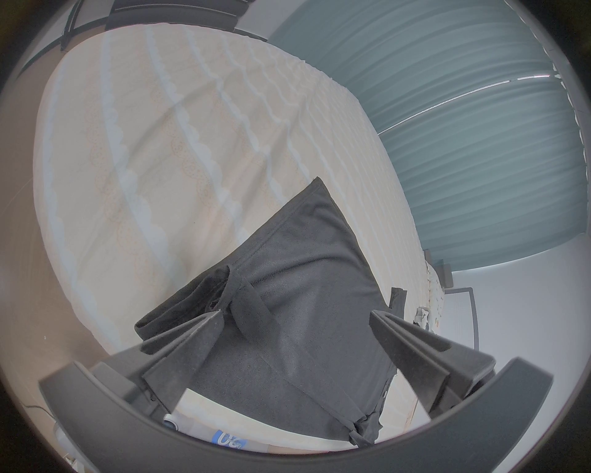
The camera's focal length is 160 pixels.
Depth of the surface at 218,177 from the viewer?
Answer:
The surface at 218,177 lies at roughly 14.8 centimetres from the camera.
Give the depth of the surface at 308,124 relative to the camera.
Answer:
The surface at 308,124 sits 29.9 centimetres from the camera.
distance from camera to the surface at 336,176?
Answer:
The depth at the surface at 336,176 is 32.0 centimetres.
